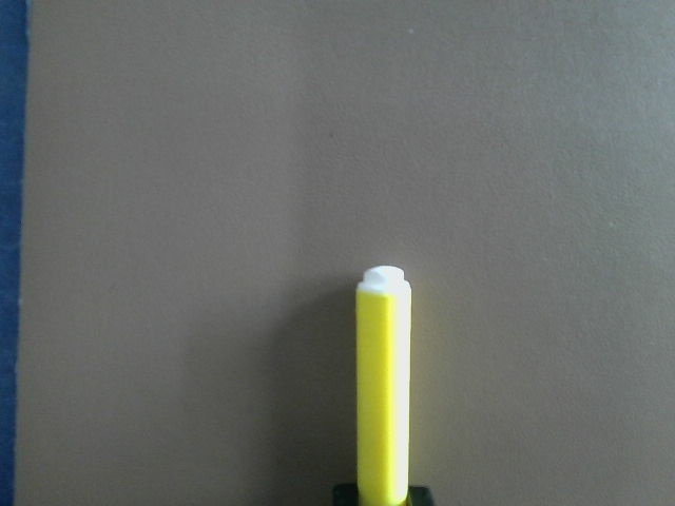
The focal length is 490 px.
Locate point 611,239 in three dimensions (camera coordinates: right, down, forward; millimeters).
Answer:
(83, -4, 149)

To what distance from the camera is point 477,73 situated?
0.474ft

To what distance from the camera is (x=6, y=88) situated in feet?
0.47

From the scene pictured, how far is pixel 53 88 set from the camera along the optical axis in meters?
0.14

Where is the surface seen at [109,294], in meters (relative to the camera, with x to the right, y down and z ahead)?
(-0.070, 0.013, 0.149)

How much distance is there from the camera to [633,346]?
151 millimetres

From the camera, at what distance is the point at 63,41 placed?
0.14 m

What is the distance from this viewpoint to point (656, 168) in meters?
0.15

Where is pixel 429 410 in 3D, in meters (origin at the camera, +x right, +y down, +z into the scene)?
(0.028, 0.050, 0.152)

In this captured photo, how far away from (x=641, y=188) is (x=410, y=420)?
0.10 metres

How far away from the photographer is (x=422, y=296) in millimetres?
150

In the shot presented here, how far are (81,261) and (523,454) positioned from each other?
0.15 metres

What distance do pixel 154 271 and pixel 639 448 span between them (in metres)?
0.16

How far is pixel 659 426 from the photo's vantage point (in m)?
0.15

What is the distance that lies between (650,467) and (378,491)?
0.09m

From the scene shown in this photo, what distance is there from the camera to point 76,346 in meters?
0.15

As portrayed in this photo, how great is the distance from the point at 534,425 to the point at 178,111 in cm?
14.5

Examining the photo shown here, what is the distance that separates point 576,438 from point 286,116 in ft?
0.44
